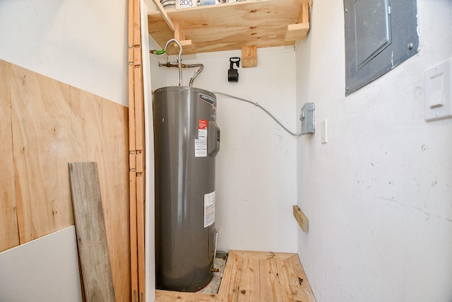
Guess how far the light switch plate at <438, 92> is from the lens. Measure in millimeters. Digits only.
521
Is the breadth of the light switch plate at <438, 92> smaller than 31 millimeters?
Nope.
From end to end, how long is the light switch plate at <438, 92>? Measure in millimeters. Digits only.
135
